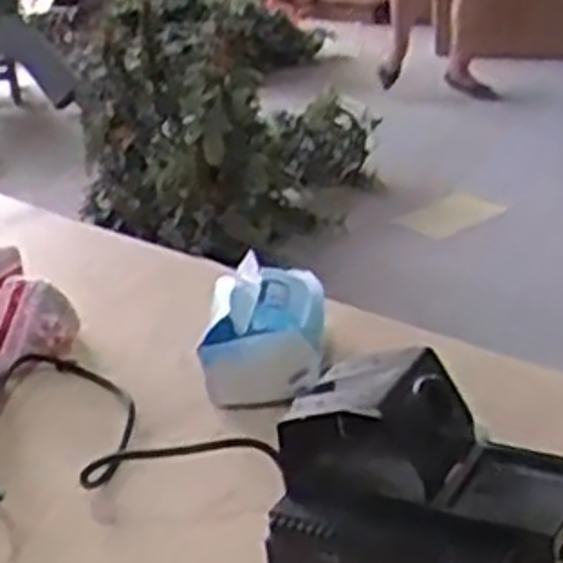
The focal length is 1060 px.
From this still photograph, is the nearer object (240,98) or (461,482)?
(461,482)

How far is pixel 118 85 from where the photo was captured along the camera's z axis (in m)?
2.51

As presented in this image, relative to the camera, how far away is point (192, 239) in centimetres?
248.0

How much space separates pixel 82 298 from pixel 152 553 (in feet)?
1.50

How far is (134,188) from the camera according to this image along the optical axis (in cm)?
266.4

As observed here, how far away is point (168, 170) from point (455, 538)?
7.081 feet

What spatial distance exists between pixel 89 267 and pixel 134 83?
1540 mm

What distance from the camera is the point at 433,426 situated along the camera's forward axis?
1.833 feet

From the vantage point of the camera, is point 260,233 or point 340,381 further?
point 260,233

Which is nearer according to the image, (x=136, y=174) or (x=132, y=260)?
(x=132, y=260)

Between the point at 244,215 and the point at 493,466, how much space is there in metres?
2.04

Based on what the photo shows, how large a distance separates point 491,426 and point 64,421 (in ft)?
1.10

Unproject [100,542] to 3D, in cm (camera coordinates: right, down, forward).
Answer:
(-12.5, 17.9, 71.5)

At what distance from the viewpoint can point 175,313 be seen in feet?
3.61

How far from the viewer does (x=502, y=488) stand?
0.58 metres

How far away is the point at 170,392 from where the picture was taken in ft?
2.77

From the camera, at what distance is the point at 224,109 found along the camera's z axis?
256.3 centimetres

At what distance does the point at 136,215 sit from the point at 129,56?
39.5 centimetres

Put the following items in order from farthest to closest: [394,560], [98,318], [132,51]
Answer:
[132,51] > [98,318] > [394,560]

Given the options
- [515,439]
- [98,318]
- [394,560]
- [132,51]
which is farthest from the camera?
[132,51]

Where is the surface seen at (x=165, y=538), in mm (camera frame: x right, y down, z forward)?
(-81, 178, 723)

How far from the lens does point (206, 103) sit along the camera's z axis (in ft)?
8.21

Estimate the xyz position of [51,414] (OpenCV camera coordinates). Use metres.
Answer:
(-0.187, 0.108, 0.851)
